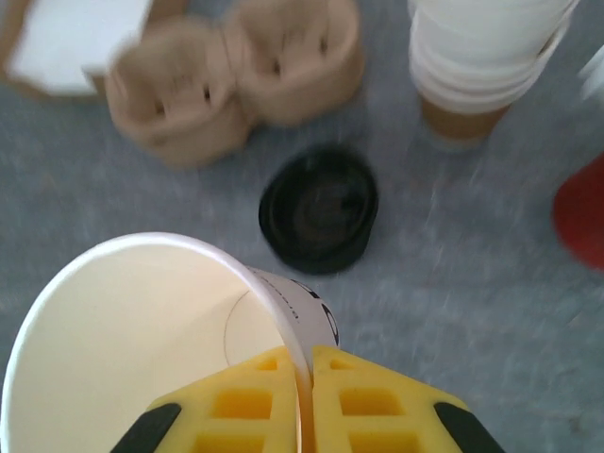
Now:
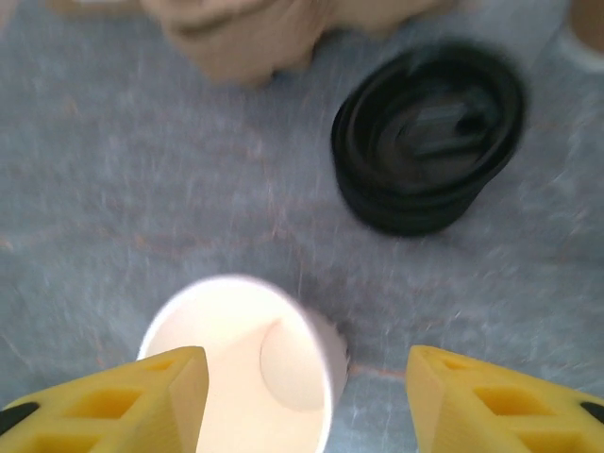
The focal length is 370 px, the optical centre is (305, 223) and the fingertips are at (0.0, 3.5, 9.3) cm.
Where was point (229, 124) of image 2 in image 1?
[186, 193]
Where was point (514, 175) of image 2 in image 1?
[395, 225]
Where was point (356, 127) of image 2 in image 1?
[275, 207]
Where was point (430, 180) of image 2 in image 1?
[325, 242]
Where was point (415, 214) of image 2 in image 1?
[320, 264]
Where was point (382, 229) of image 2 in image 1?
[304, 273]
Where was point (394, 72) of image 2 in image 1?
[298, 167]
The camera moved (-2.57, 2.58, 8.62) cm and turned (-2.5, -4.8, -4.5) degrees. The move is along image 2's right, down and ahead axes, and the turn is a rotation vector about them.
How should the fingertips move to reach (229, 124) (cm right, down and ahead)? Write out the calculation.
Same point in image 1: (186, 193)
Lens distortion: small
With the camera's turn undone = (186, 193) rotated by (2.5, 4.8, 4.5) degrees = (222, 170)
Parallax in y = 170 - 124 = 46 px
Pixels from centre = 170 - 223 = -53 px
Depth = (focal length × move down - pixels from centre × move ahead) / parallax = (370 × 2.58 - (-53) × 8.62) / 46 = (954.6 - (-456.86)) / 46 = 1411.46 / 46 = 30.7 cm
Right of the camera = (x - centre x) × depth / focal length = (229 - 305) × 30.7 / 370 = -6.3 cm
Down from the camera = (y - centre y) × depth / focal length = (124 - 223) × 30.7 / 370 = -8.2 cm
From the fingertips = (right, down, depth) - fingertips = (-6.3, -8.2, 30.7) - (0.0, 3.5, 9.3) = (-6.3, -11.7, 21.4) cm
Between the fingers? no
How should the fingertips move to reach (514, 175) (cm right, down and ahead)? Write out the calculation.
Same point in image 1: (395, 225)
Lens distortion: small
With the camera's turn undone = (395, 225) rotated by (2.5, 4.8, 4.5) degrees = (429, 217)
Parallax in x = 429 - 514 = -85 px
Pixels from centre = 429 - 305 = 124 px
Depth = (focal length × move right - pixels from centre × move ahead) / parallax = (370 × (-2.57) - 124 × 8.62) / (-85) = (-950.9 - 1068.88) / (-85) = -2019.78 / (-85) = 23.8 cm
Right of the camera ≈ 13.6 cm
Down from the camera ≈ -3.1 cm
From the fingertips = (right, down, depth) - fingertips = (13.6, -3.1, 23.8) - (0.0, 3.5, 9.3) = (13.6, -6.6, 14.5) cm
Between the fingers? no
